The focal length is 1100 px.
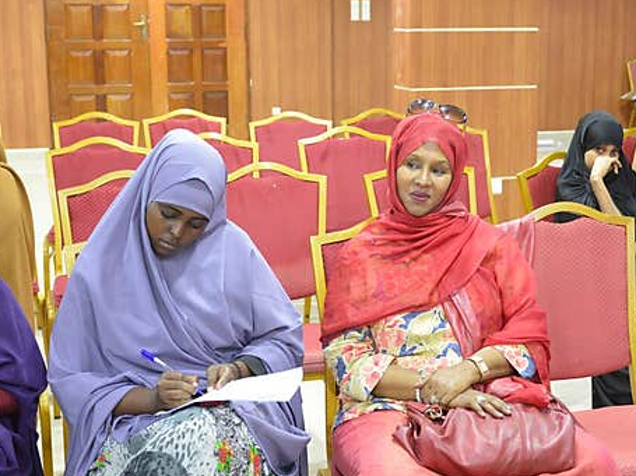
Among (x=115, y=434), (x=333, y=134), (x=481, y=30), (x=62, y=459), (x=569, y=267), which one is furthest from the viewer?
(x=481, y=30)

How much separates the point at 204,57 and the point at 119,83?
917 millimetres

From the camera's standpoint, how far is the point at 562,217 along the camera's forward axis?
3.05m

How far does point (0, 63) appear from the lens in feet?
36.5

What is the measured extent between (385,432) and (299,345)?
30 centimetres

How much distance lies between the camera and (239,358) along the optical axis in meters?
2.42

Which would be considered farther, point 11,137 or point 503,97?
point 11,137

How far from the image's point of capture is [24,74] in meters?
11.2

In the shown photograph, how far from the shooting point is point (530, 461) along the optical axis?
2.14 m

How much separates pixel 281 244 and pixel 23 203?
2.80 ft

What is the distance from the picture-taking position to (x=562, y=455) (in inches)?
84.6

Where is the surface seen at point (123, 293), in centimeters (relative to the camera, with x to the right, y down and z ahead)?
(-42, 12, 239)

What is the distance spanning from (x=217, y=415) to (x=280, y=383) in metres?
0.15

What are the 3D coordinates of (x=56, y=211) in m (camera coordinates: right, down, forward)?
(-0.94, -0.09, 4.04)

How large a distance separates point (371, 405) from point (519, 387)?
0.33 m

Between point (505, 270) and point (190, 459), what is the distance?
0.90 meters

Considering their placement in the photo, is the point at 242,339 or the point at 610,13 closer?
the point at 242,339

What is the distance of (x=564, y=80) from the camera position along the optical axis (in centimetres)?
1287

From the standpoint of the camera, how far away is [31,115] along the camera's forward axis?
11.2m

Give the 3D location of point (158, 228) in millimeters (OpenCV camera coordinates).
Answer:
(-343, -20, 2402)

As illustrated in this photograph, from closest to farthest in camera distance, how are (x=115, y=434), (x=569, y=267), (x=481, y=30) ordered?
1. (x=115, y=434)
2. (x=569, y=267)
3. (x=481, y=30)

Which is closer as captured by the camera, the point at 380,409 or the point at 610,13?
the point at 380,409

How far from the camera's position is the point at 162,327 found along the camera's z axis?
239 cm
